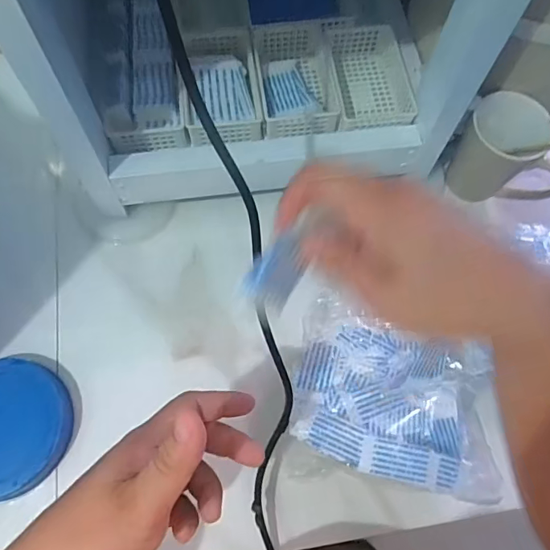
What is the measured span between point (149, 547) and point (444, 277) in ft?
0.670

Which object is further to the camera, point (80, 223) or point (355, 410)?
point (80, 223)

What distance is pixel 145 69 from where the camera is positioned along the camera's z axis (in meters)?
0.493

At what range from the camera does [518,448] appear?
294 millimetres

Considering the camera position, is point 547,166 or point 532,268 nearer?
point 532,268

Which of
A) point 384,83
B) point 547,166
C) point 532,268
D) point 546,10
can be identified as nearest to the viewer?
point 532,268

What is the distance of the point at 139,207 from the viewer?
1.726 ft

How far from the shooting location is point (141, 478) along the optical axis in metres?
0.246

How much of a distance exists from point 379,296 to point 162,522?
16.1 centimetres

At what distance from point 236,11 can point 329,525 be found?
0.540 metres

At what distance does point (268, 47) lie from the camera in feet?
1.701

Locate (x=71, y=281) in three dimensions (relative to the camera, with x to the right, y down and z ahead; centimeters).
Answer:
(-20.9, 0.7, 49.5)

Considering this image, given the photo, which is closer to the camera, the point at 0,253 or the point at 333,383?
the point at 333,383

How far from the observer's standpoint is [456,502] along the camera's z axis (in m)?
0.422

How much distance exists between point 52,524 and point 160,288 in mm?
279

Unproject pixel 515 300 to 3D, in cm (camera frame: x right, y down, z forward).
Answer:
(11.9, 1.3, 23.9)

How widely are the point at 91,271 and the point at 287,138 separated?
0.800 feet

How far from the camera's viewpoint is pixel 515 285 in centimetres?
23.8

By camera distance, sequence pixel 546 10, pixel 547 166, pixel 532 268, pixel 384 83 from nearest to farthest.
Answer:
pixel 532 268
pixel 546 10
pixel 547 166
pixel 384 83

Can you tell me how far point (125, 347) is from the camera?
48.2 cm

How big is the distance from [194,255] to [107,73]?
0.648 feet

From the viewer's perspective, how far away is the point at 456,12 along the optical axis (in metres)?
0.378

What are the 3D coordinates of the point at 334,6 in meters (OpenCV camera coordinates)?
(0.067, -0.304, 0.545)
